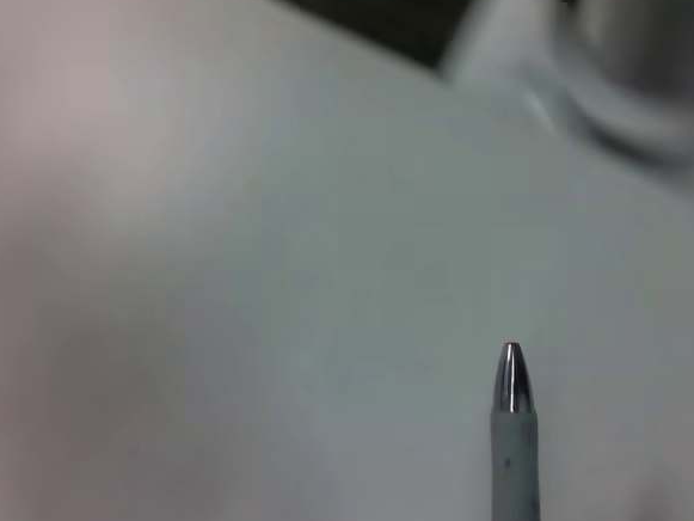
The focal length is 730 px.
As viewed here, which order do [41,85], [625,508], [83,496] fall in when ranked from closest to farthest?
[625,508]
[83,496]
[41,85]

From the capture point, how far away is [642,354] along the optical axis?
23.8 centimetres

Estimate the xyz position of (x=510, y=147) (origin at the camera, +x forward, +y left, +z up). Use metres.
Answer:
(0.261, -0.058, 0.040)

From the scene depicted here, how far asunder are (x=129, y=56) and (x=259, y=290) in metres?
0.12

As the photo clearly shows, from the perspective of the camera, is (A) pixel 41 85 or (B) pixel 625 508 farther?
(A) pixel 41 85

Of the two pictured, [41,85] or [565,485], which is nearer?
[565,485]

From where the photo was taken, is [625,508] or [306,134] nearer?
[625,508]

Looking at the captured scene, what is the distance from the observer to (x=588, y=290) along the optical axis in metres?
0.25

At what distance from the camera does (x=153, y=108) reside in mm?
292

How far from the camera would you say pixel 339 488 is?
0.802 ft

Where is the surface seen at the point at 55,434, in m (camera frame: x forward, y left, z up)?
(0.268, 0.107, -0.064)

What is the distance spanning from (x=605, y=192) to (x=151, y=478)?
0.19 m

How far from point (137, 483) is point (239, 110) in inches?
5.66

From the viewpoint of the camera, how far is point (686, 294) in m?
0.24

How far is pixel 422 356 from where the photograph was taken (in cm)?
25.0

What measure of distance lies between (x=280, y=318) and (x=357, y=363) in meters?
0.03

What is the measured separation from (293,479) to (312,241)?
84 mm

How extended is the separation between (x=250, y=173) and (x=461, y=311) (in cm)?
9.6

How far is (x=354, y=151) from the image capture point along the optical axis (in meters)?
0.27

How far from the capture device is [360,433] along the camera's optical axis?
248mm

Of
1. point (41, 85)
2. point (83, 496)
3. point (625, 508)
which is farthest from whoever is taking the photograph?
point (41, 85)

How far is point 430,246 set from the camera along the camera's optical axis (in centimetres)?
25.9

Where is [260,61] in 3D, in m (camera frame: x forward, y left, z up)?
(0.287, 0.034, 0.079)
